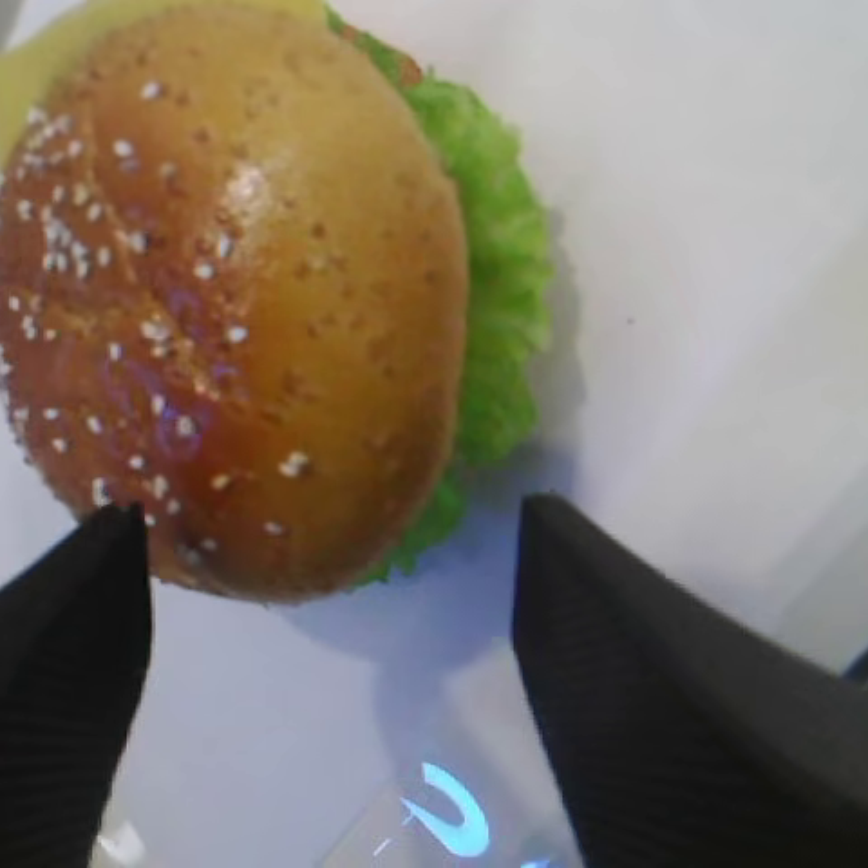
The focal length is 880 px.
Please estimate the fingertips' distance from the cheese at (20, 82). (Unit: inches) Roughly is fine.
The gap between the jaw tips and the cheese at (20, 82) is about 4 in.

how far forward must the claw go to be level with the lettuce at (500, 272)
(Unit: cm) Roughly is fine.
Counting only the direction the gripper points, the lettuce at (500, 272) is ahead of the jaw tips by 5 cm.

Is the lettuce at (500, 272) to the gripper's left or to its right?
To center on the lettuce at (500, 272), the arm must translate right.

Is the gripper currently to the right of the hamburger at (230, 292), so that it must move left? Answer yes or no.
Yes.

